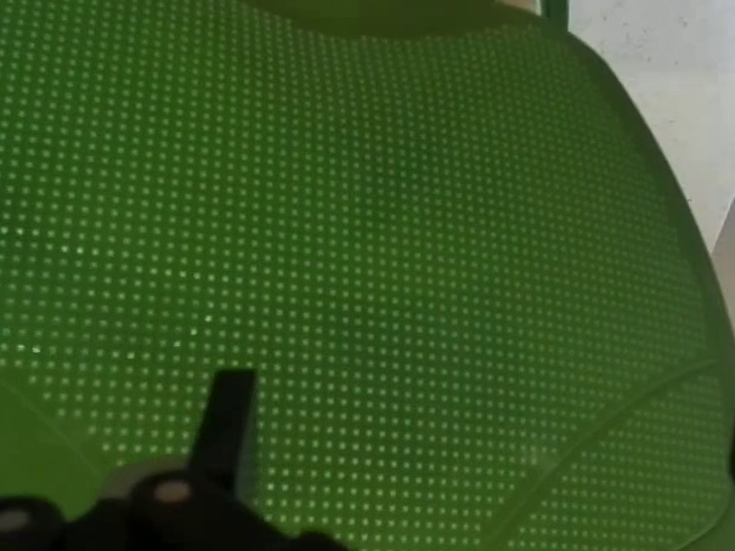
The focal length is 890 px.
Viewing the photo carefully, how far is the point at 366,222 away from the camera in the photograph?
241mm

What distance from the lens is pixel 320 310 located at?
22.5 centimetres

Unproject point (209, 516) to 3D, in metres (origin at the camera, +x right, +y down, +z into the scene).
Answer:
(-0.019, 0.030, 0.107)

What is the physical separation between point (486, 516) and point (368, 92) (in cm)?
12.3

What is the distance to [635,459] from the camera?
0.243 meters

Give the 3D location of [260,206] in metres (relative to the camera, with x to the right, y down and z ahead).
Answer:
(-0.028, -0.018, 0.231)

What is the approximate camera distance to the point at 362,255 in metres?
0.236

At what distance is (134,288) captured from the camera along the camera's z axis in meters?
0.209

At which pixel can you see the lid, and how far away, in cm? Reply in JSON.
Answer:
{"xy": [272, 200], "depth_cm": 23.3}

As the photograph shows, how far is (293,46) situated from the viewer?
25.7 centimetres

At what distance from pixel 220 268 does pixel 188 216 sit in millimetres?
16

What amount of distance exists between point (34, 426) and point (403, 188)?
118 millimetres

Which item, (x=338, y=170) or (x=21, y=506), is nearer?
(x=21, y=506)

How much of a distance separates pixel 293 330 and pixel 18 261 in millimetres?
66

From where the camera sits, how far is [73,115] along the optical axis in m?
0.221

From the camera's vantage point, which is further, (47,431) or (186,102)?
(186,102)

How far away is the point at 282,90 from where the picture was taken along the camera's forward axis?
24.8 centimetres

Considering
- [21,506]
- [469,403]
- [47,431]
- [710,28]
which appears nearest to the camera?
[21,506]
